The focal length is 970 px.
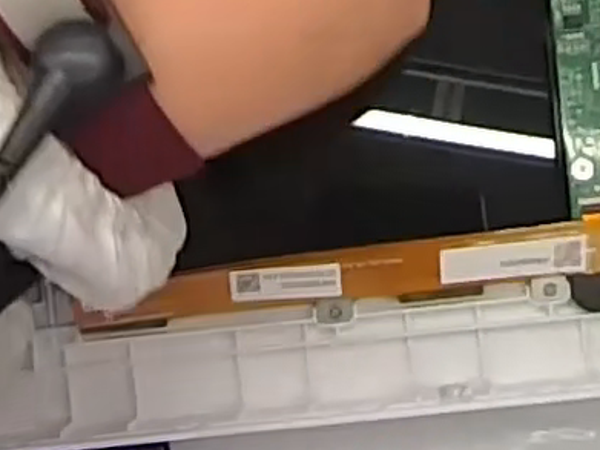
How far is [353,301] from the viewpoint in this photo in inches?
10.64

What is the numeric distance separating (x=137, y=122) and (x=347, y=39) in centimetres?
4.7

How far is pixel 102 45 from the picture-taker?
19.0 centimetres

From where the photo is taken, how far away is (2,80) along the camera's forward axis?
7.58 inches

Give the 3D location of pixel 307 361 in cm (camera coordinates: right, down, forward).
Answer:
(0.2, 3.9, 27.3)

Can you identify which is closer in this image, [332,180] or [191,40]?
[191,40]

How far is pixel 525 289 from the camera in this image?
26.9 cm

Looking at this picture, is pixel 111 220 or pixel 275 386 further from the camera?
pixel 275 386

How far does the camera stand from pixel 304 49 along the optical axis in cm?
19.9

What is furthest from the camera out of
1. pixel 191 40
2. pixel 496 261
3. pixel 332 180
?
pixel 332 180

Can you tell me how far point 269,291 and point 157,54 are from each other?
8.9 centimetres

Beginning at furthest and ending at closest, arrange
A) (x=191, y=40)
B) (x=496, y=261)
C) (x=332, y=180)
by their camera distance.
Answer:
(x=332, y=180)
(x=496, y=261)
(x=191, y=40)

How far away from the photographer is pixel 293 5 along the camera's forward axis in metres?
0.19

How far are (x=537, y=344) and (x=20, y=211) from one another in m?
0.15

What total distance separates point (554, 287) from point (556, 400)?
3.1 centimetres

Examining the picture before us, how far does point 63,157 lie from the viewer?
0.19 m

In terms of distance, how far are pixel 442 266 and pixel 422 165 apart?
0.934ft

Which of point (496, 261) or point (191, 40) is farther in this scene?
point (496, 261)

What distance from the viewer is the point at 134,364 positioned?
0.903 ft

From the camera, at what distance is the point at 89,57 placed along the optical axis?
0.617 feet

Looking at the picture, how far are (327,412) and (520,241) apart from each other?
0.07 meters

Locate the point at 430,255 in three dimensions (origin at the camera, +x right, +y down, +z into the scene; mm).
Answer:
(36, 8, 262)

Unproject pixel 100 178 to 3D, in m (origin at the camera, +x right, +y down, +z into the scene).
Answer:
(-0.041, -0.010, 0.202)
